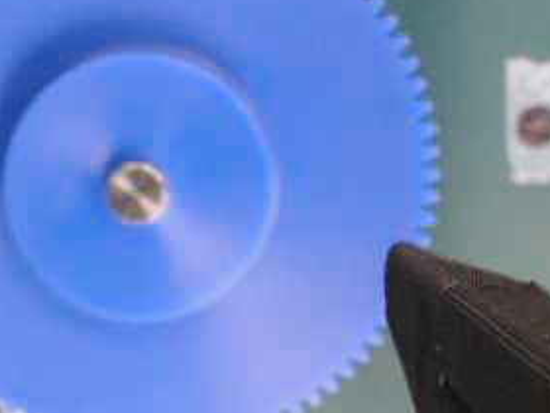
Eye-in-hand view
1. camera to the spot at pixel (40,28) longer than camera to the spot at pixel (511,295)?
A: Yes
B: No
A
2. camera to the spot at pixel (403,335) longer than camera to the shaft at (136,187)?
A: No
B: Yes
A
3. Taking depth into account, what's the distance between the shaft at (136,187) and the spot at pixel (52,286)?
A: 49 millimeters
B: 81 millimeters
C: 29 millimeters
C
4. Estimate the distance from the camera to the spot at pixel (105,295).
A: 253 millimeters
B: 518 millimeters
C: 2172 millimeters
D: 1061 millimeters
A
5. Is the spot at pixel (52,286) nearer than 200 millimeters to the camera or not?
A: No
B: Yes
A
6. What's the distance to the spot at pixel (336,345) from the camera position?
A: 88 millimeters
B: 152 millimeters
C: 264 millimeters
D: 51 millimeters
C
